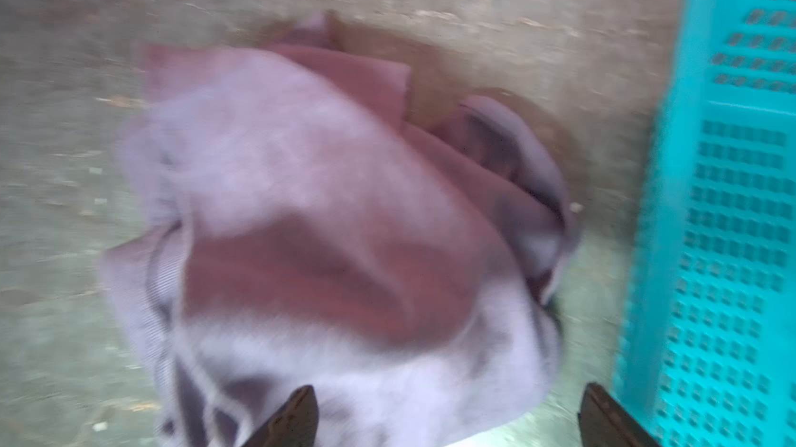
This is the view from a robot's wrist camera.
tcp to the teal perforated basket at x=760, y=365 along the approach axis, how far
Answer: Approx. 0.084 m
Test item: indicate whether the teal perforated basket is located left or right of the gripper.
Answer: Right
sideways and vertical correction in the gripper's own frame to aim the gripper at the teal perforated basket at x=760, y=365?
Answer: Right by 0.201 m / down by 0.077 m
